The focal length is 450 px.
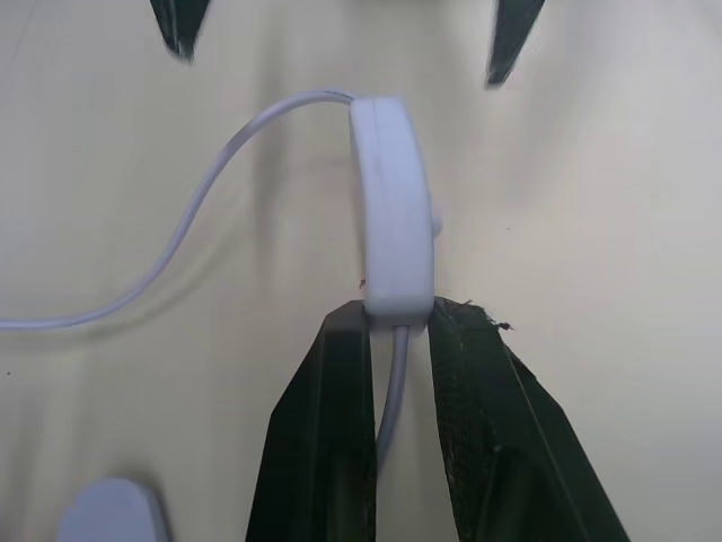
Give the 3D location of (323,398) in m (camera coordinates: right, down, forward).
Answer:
(-0.006, 0.019, 0.067)

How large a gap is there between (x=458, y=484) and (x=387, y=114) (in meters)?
0.073

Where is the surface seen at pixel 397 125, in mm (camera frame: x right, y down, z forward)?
(8, -30, 92)

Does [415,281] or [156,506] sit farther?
[156,506]

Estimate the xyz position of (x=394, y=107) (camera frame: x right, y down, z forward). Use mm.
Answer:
(7, -35, 94)

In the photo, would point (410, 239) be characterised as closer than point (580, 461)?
No

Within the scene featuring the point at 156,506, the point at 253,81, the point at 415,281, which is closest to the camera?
the point at 415,281

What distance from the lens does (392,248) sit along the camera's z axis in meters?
0.083

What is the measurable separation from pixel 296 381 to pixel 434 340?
0.101 ft

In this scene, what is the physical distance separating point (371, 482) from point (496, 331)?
31mm

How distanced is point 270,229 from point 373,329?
0.109 meters

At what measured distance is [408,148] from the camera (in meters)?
0.090

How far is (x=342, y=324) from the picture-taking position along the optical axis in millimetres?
81

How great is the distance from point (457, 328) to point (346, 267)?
0.094 meters

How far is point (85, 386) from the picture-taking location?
0.179 meters

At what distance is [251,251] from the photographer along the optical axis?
181mm

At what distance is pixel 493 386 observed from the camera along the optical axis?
6.6 centimetres

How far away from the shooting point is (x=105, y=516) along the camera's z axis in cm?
14.1

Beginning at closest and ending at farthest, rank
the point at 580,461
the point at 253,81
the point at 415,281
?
the point at 580,461, the point at 415,281, the point at 253,81

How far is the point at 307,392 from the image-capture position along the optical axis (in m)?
0.069

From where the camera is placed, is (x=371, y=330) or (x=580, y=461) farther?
(x=371, y=330)

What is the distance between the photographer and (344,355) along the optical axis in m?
0.073

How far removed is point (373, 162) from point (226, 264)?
112 mm
